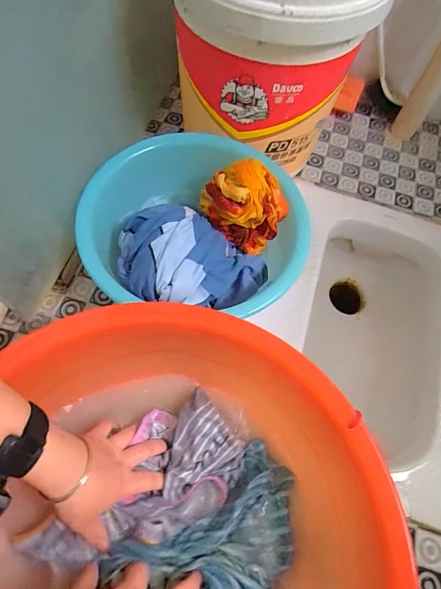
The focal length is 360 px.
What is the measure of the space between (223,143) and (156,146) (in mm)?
105

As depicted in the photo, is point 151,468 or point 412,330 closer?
point 151,468

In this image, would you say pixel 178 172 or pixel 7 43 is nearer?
pixel 7 43

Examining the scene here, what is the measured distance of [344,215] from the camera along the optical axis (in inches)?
25.89

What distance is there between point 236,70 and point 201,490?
522 mm

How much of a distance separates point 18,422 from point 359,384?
613mm

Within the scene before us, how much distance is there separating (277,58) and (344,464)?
0.471 meters

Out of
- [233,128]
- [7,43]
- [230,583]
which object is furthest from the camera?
[233,128]

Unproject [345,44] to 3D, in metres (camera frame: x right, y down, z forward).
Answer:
(0.154, -0.309, 0.440)

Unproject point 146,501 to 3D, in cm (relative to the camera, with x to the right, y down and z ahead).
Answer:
(-8.2, 22.9, 39.5)

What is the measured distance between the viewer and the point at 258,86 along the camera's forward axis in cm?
46.5

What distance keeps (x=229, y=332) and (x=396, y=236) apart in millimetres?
456

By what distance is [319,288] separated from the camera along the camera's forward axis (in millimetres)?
771

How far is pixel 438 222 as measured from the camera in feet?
2.175

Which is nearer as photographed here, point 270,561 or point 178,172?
point 270,561

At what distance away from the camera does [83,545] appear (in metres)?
0.376

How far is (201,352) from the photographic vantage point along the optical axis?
427 millimetres

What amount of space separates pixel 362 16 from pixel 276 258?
33.6cm

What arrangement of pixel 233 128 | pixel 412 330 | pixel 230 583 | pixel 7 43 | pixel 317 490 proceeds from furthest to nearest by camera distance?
pixel 412 330, pixel 233 128, pixel 317 490, pixel 230 583, pixel 7 43

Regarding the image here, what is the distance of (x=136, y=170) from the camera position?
0.550 metres

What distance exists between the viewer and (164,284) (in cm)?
43.3

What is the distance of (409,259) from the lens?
2.269 ft

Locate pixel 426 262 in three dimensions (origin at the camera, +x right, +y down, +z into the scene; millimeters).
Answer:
(388, -60, 670)
